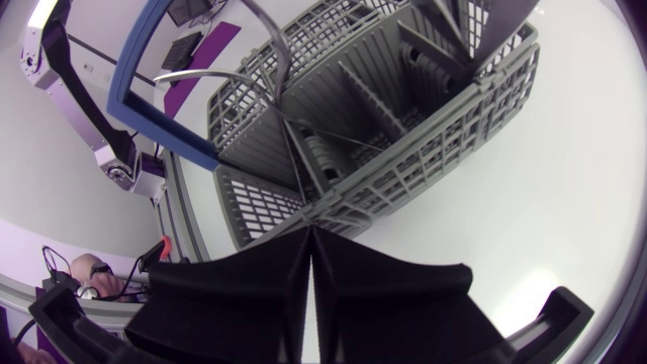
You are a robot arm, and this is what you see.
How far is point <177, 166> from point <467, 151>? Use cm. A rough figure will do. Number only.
49
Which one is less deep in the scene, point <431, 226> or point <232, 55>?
point <431, 226>
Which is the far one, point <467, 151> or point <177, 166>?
point <177, 166>
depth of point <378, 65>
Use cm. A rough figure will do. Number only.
17
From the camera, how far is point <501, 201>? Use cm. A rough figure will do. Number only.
15
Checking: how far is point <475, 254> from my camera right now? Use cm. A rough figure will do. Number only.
15
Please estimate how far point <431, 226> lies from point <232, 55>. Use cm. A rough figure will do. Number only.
53
